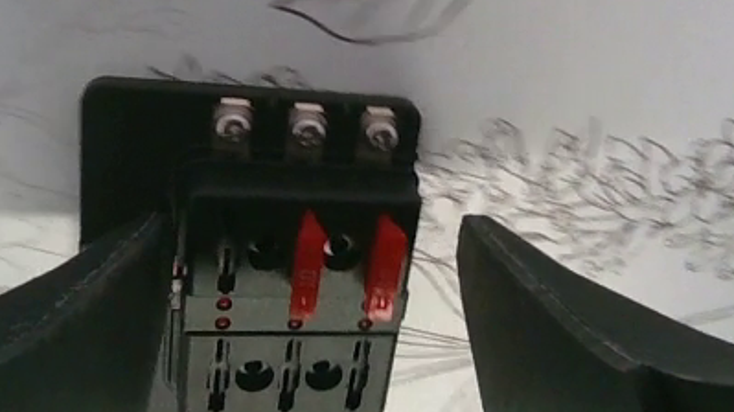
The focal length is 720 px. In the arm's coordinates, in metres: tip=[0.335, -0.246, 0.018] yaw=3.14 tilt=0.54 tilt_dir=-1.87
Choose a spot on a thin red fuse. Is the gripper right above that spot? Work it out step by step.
Thin red fuse: at (390, 243)
Spot straight below the gripper: (290, 227)
Offset right in the picture ≈ 0.018 m
Offset up in the picture ≈ 0.001 m
Picture right, in the arm's axes = (cos(yaw), sin(yaw)) = (cos(3.14), sin(3.14)) = (-1.000, 0.002)
Picture up, in the arm's axes = (-sin(yaw), cos(yaw)) = (-0.002, -1.000)
Move = offset right × picture right + offset up × picture up = 0.018 × (-1.000, 0.002) + 0.001 × (-0.002, -1.000) = (-0.018, -0.001) m
Target = tip + move = (0.335, -0.246) + (-0.018, -0.001) = (0.317, -0.247) m
Length of the move = √((-0.018)² + (-0.001)²) = 0.018 m
Lined up (within 0.02 m)? 0.018 < 0.02, so yes
